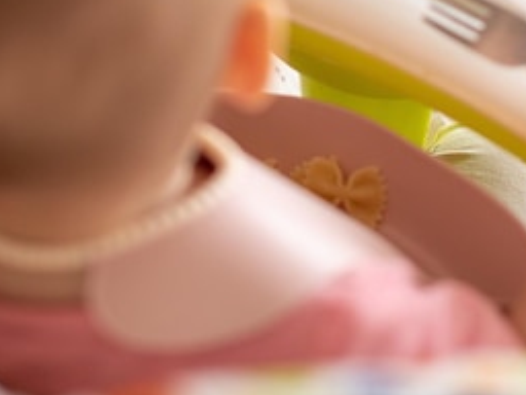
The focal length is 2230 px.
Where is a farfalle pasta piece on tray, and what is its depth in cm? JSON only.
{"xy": [346, 188], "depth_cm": 84.1}
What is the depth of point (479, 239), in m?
0.816
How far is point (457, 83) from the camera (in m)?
0.827
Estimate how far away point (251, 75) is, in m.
0.704
